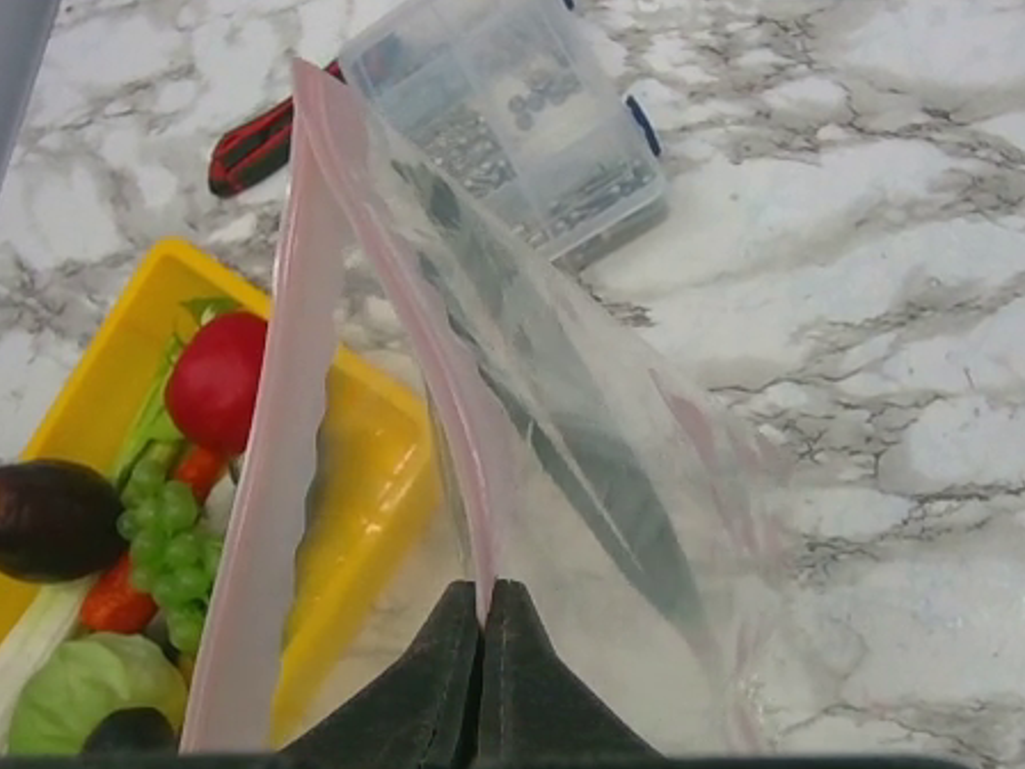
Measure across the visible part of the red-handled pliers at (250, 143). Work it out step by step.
Actual size ≈ 3.9 cm
Endpoints: (240, 124), (267, 175)
Apparent size = √((267 - 240)² + (175 - 124)²) = 58 px
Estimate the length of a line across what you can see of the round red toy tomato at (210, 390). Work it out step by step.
Actual size ≈ 7.5 cm
Endpoints: (201, 444), (225, 314)
Apparent size = √((225 - 201)² + (444 - 314)²) = 132 px
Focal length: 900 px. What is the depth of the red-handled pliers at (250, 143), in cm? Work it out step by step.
Distance from the camera = focal length · actual size / apparent size = 900 · 3.9 / 58 = 60.5 cm
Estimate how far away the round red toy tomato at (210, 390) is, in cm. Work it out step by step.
Distance from the camera = focal length · actual size / apparent size = 900 · 7.5 / 132 = 51.1 cm
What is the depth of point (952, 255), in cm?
44.4
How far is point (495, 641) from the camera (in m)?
0.11
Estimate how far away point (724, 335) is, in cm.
47.7
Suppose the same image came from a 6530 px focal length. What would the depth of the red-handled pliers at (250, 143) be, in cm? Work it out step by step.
Distance from the camera = focal length · actual size / apparent size = 6530 · 3.9 / 58 = 439.1 cm
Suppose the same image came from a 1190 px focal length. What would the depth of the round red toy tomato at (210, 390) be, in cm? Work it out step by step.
Distance from the camera = focal length · actual size / apparent size = 1190 · 7.5 / 132 = 67.6 cm
